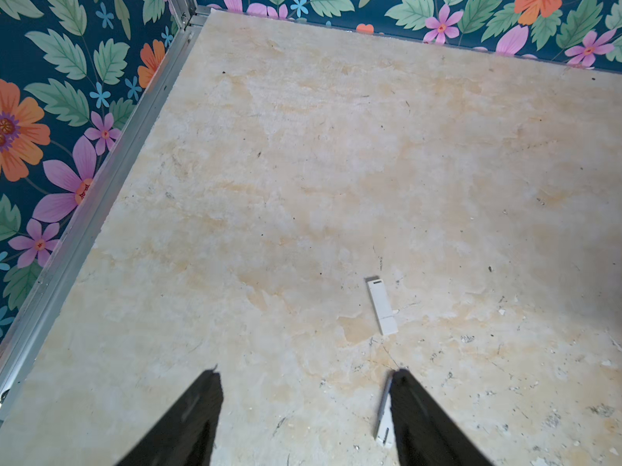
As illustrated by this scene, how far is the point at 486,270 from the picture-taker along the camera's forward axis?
12.08 inches

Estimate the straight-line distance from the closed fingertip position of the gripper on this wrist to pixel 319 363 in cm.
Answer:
18.8

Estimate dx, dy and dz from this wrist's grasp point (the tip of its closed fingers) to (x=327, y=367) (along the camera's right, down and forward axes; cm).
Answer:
(1.7, 7.8, 17.1)

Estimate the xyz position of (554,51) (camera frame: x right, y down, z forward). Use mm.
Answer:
(405, -283, 434)

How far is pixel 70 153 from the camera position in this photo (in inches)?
13.64

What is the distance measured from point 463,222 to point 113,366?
422 millimetres

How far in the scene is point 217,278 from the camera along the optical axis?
0.977 feet

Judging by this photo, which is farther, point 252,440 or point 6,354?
point 6,354

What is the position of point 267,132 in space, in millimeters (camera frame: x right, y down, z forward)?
(-63, -135, 375)

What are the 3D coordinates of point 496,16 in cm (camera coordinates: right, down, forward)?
(29.2, -31.9, 41.2)

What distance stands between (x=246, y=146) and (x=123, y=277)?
0.21 metres

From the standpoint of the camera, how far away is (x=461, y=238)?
0.32 metres

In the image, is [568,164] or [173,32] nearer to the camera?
[568,164]

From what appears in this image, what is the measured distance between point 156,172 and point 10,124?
14.1 centimetres

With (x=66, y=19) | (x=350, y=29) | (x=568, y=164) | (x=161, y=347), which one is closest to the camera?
(x=161, y=347)

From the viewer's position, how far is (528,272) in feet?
1.01

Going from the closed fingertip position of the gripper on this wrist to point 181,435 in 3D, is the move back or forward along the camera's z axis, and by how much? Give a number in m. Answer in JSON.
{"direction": "back", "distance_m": 0.029}

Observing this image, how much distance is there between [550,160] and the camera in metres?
0.37

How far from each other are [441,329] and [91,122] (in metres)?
0.52

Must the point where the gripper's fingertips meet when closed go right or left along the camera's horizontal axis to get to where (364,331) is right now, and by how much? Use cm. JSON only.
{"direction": "right", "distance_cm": 5.7}

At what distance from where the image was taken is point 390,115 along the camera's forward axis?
1.288ft

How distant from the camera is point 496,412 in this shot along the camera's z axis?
255mm

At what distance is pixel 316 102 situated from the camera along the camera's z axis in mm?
398

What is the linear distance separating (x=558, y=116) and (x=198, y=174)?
1.771 feet

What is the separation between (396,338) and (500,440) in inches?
4.85

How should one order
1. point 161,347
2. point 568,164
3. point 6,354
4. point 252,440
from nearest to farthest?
point 252,440 → point 161,347 → point 6,354 → point 568,164
